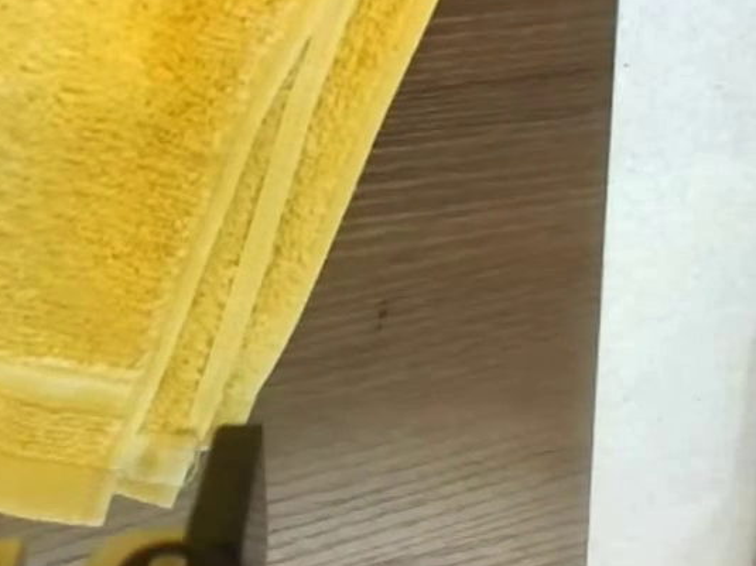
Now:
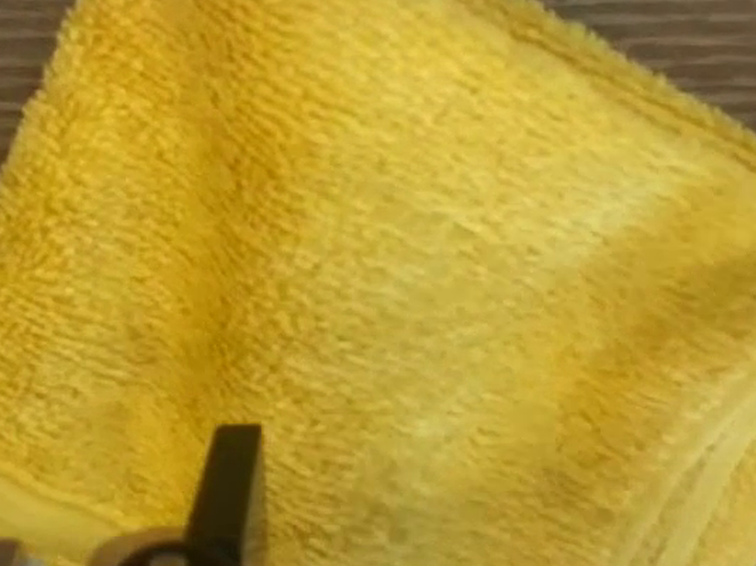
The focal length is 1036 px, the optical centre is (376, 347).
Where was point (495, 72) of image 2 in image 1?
out of view
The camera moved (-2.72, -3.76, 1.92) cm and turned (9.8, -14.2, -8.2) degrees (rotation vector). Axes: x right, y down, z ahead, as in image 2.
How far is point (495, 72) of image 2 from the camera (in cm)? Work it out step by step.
Same point in image 1: out of view, so can't triangulate
Depth by eye ≈ 18.9 cm
